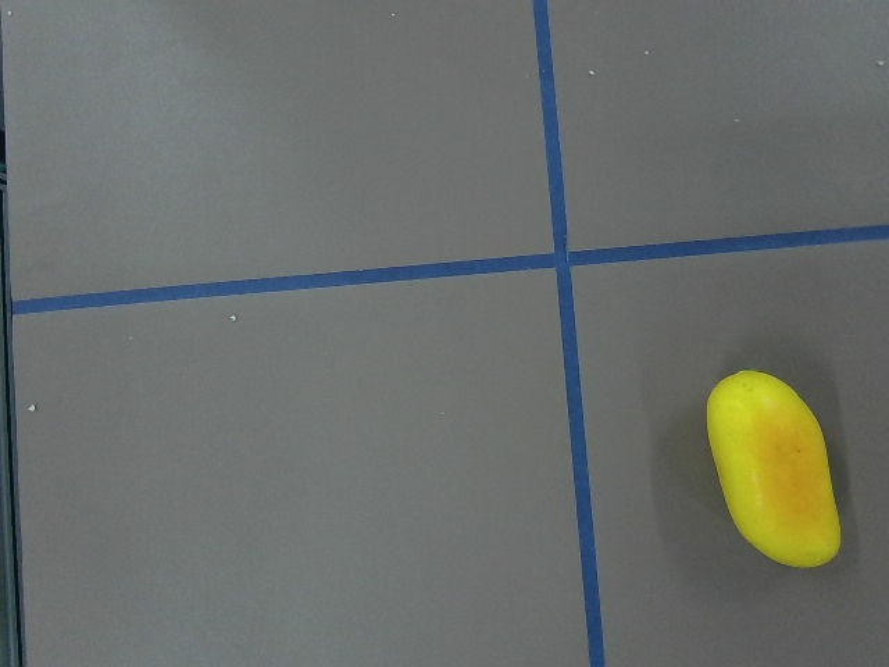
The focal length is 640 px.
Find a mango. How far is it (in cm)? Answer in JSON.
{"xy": [773, 468], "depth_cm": 36.3}
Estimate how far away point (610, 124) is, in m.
0.436
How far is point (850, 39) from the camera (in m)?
0.427
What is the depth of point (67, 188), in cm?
46.1
